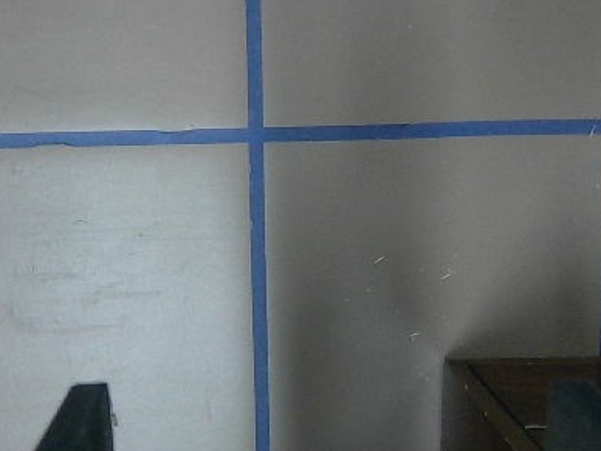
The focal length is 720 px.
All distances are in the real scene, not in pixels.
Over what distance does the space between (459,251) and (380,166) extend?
0.259 feet

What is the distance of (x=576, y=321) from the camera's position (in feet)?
1.63

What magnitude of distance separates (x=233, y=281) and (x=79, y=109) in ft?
0.51

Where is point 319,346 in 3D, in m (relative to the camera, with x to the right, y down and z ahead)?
(0.013, 0.082, 0.489)

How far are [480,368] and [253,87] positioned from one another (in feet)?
0.79

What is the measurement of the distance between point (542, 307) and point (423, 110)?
0.514 ft

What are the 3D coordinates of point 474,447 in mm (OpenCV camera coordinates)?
(106, 136, 446)

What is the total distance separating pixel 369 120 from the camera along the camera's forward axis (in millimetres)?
480

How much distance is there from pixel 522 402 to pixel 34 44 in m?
0.39

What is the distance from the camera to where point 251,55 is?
472 mm

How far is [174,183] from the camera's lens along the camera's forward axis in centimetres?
47.6

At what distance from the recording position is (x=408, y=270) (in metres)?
0.49

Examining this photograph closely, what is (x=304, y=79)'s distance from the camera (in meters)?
0.48

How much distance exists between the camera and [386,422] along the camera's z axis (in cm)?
49.5

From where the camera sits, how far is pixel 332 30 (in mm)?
474

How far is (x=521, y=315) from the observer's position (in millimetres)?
495

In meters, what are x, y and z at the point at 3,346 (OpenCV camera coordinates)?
(-0.201, 0.082, 0.479)

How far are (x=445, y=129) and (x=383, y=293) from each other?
11.8 centimetres
